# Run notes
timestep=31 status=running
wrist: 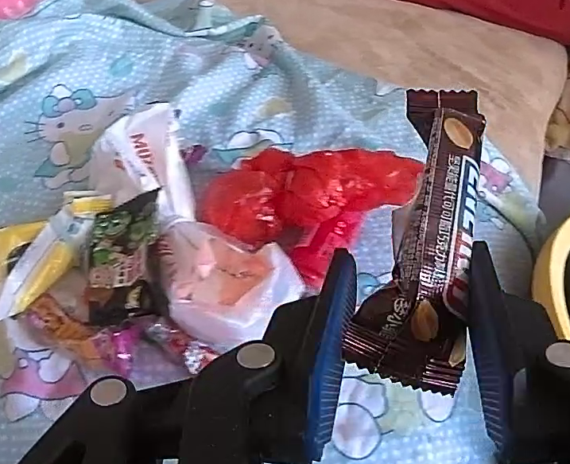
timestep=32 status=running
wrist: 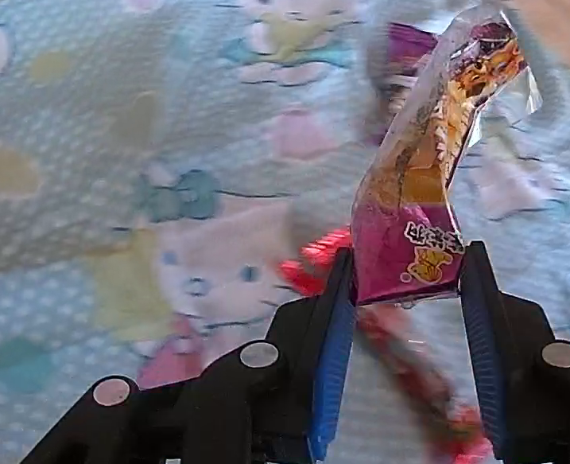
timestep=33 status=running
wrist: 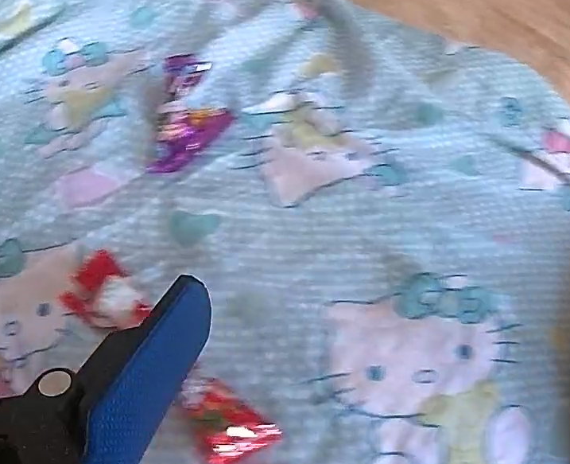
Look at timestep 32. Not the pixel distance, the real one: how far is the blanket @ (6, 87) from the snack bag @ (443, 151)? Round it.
0.19 metres.
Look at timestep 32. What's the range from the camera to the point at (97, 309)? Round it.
0.17 metres.
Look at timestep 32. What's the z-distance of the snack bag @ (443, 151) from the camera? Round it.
0.13 metres.
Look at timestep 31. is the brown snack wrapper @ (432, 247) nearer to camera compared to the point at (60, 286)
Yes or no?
Yes.
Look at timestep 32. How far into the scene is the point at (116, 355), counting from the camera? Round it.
0.16 metres.
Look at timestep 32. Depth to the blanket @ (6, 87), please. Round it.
0.19 metres.
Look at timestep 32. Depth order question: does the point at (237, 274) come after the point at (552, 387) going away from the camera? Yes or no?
Yes.
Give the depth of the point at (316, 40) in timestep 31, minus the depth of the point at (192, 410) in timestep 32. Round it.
0.52 metres.
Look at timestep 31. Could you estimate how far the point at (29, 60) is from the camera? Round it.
0.38 metres.
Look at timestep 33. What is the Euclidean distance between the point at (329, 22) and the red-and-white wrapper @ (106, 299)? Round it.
0.29 metres.
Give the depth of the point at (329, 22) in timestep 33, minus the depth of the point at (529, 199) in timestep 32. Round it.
0.11 metres.
